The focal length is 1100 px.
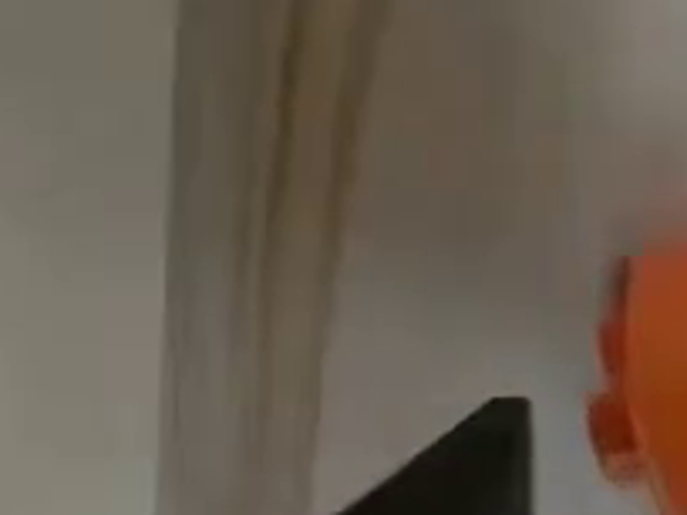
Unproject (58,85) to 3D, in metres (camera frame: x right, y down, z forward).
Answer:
(-0.029, -0.018, 0.125)

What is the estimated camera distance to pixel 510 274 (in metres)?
0.120

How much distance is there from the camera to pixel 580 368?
12.2 centimetres

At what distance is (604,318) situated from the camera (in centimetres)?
11.9

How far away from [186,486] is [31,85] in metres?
0.051

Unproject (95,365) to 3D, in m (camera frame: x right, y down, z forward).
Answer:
(-0.028, 0.013, 0.138)

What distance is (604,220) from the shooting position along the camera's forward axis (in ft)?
0.377

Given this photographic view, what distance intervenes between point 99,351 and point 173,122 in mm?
30

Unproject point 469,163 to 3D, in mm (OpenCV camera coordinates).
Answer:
(14, -10, 116)

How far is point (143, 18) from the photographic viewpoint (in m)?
0.120

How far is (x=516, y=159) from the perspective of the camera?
11.5 centimetres

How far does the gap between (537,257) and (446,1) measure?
0.029 meters

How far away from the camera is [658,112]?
10.9 centimetres

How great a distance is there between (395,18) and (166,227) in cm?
3.6

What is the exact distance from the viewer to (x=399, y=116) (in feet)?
0.382

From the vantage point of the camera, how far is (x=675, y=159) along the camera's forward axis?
111mm
